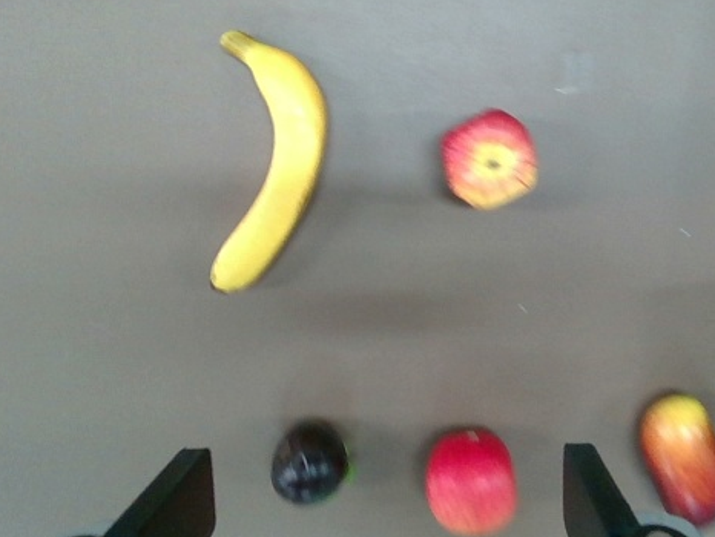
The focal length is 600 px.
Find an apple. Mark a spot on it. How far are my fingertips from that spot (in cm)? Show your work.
Where the fingertips would meet: at (392, 460), depth: about 16.4 cm
Apple: at (490, 158), depth: about 39.9 cm
Forward = object depth - fingertip depth = 39.9 - 16.4 = 23.5 cm
Right of the fingertips: about 5.1 cm
Down from the fingertips: about -11.3 cm
Distance = sqrt(forward^2 + right^2 + down^2) = sqrt(23.5^2 + 5.1^2 + (-11.3)^2) = 26.6 cm
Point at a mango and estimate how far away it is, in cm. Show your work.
Location: (685, 454)
Edges: (659, 398), (712, 521)
Size in the image = sqrt((712 - 659)^2 + (521 - 398)^2) = 134 px
Real size: about 10.6 cm
Distance from the camera = focal length * real size / size in the image = 600 * 10.6 / 134 = 47.5 cm
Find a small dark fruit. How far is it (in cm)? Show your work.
Location: (312, 461)
Edges: (278, 494), (338, 435)
Size in the image = sqrt((338 - 278)^2 + (494 - 435)^2) = 84 px
Real size: about 6.3 cm
Distance from the camera = focal length * real size / size in the image = 600 * 6.3 / 84 = 45.0 cm
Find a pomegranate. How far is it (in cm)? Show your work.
Location: (471, 480)
Edges: (471, 430), (471, 536)
Size in the image = 536 - 430 = 106 px
Real size: about 8.0 cm
Distance from the camera = focal length * real size / size in the image = 600 * 8.0 / 106 = 45.3 cm
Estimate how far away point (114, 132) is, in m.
0.44
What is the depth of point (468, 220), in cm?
46.8
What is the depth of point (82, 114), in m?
0.43
